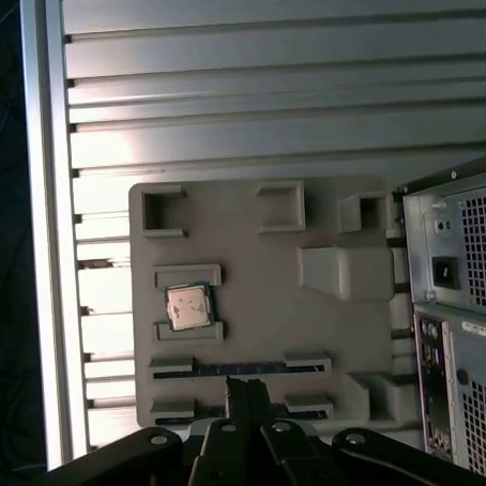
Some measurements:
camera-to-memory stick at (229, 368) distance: 13.7in
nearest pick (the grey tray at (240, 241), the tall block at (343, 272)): the tall block
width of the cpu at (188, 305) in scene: 1.4in
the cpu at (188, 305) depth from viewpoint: 13.6in
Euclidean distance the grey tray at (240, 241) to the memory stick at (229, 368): 4.2in
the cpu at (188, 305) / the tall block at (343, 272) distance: 6.1in
